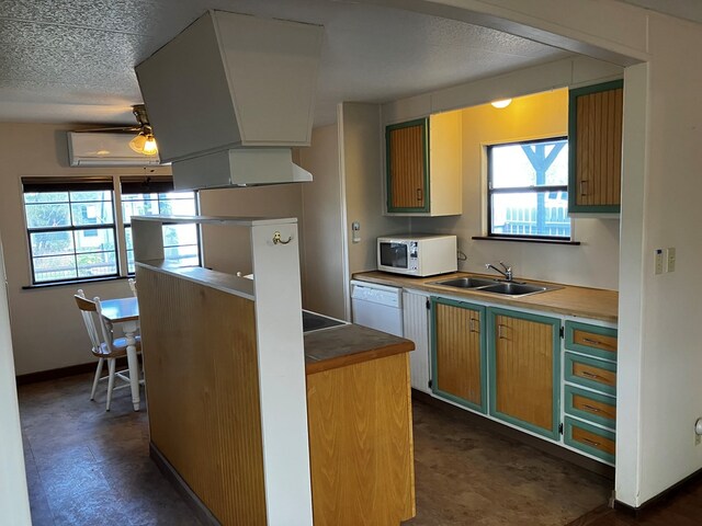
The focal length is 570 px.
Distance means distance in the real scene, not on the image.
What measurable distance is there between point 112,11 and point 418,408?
128 inches

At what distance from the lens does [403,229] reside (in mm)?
5059

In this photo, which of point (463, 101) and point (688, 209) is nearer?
point (688, 209)

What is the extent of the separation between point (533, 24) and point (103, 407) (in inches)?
163

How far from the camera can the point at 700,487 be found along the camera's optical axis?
2.95 meters

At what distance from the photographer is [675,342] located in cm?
278

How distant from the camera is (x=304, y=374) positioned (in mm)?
2199

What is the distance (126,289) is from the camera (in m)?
5.55

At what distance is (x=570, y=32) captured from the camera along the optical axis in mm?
2162

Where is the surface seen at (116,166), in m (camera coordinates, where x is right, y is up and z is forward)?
(-2.20, 0.91, 5.32)

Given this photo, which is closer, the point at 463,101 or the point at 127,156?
the point at 463,101

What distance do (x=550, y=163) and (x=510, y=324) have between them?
1.24 metres

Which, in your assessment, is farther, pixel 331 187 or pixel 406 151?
pixel 331 187

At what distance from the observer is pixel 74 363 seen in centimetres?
536

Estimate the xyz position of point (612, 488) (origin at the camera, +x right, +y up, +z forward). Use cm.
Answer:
(138, -119, 300)

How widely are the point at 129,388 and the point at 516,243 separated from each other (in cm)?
350

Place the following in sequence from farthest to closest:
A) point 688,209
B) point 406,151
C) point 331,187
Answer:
point 331,187
point 406,151
point 688,209

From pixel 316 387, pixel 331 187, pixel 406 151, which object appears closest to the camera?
pixel 316 387

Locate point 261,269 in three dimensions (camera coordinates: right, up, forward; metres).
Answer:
(-0.32, -0.02, 2.05)

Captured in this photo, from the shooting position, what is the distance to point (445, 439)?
145 inches

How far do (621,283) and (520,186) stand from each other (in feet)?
5.41

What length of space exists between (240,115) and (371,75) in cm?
153

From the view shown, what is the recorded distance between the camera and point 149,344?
11.4 feet
